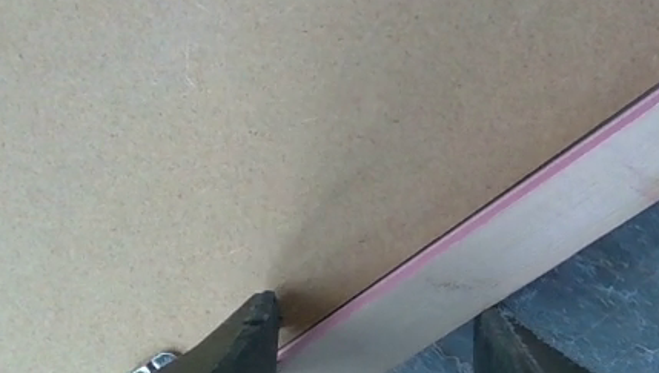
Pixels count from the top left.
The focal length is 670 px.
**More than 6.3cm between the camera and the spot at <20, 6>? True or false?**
True

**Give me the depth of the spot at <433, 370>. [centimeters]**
Roughly 15.8cm.

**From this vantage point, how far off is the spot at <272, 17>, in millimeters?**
Close to 139mm.

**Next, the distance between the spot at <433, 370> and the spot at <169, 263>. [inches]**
Best guess: 2.7in.

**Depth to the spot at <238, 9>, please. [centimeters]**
Depth: 14.0cm.

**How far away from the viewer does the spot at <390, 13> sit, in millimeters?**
133mm or so.

